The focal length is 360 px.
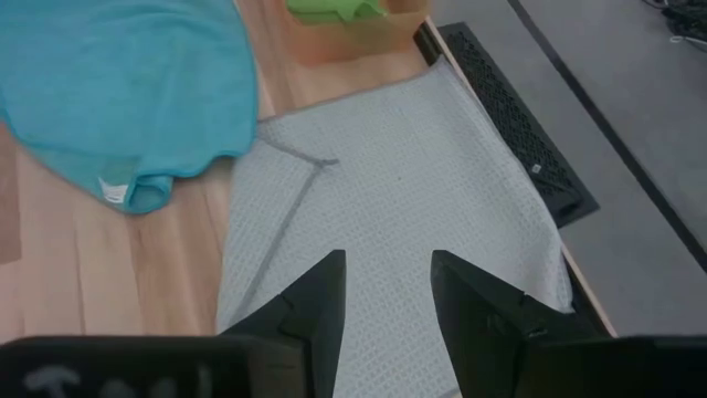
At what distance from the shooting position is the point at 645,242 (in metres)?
1.492

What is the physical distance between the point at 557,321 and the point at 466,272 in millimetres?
26

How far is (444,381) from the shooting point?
1.103ft

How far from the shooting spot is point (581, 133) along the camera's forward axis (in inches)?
66.97

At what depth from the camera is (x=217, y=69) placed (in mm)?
436

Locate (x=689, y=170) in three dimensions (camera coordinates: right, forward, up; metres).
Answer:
(1.601, 1.696, 0.144)

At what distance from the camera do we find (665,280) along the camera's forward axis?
56.30 inches

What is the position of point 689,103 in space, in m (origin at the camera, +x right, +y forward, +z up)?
(1.785, 1.893, 0.520)

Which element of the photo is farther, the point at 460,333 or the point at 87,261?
the point at 87,261

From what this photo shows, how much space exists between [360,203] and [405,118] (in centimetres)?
13.5

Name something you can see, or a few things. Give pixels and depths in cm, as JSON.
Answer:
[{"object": "grey towel", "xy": [410, 189], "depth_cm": 41.4}]

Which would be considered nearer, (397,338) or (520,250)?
(397,338)

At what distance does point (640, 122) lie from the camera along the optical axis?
1.785 m

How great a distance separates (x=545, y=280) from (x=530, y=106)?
5.244ft

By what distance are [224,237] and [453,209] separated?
25.1 centimetres

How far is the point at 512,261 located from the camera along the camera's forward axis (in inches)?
15.61

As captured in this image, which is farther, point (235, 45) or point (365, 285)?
point (235, 45)

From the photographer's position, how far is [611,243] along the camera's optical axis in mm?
1468
